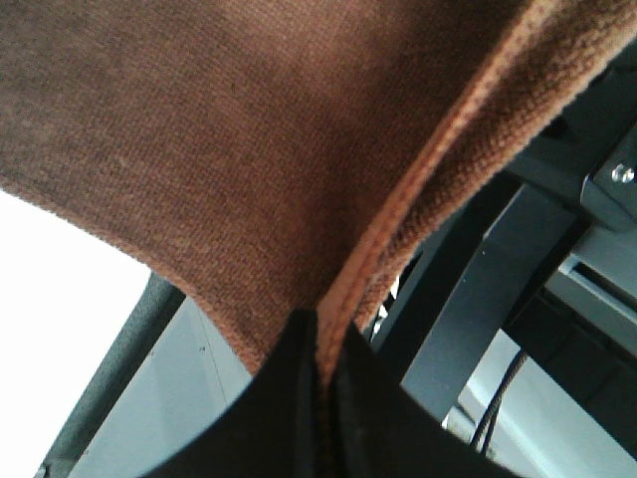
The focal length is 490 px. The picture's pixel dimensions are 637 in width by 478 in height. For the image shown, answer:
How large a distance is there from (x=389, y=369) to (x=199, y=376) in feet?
1.85

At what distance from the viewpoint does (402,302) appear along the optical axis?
350 millimetres

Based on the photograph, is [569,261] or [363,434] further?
[569,261]

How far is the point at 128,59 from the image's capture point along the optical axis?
161 mm

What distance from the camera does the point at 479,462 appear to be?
2.42 inches

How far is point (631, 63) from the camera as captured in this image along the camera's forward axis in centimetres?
25.5

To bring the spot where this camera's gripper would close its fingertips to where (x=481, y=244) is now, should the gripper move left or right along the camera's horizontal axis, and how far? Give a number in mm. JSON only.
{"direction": "right", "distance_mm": 109}

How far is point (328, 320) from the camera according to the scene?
0.11 meters

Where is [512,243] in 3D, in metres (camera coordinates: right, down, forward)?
(0.132, 0.018, 0.334)

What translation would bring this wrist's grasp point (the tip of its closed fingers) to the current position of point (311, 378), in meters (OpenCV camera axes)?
(-0.001, -0.003, -0.033)

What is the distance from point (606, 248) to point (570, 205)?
91 mm

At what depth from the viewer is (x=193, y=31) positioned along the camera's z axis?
0.16m

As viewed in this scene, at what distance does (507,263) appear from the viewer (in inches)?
13.35

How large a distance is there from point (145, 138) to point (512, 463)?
42.1 cm

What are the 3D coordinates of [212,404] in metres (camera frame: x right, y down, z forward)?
(-0.163, 0.294, 0.774)

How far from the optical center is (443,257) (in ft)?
1.13

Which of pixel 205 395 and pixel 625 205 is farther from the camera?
pixel 205 395

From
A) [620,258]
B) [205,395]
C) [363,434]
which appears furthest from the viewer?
[205,395]

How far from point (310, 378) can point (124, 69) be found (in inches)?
4.82

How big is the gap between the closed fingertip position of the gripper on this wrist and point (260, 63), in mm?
92

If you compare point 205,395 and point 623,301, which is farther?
point 205,395

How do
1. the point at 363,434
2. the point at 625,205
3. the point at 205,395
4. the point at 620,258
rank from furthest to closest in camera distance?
the point at 205,395
the point at 620,258
the point at 625,205
the point at 363,434

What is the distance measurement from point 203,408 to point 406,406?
0.78m

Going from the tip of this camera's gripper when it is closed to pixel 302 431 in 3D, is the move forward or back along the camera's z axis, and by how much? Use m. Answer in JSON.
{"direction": "back", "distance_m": 0.051}

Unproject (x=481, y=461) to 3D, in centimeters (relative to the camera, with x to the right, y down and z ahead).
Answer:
(2.1, 3.0, 6.2)

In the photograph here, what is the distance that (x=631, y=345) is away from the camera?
1.135ft

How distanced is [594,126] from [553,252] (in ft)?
0.41
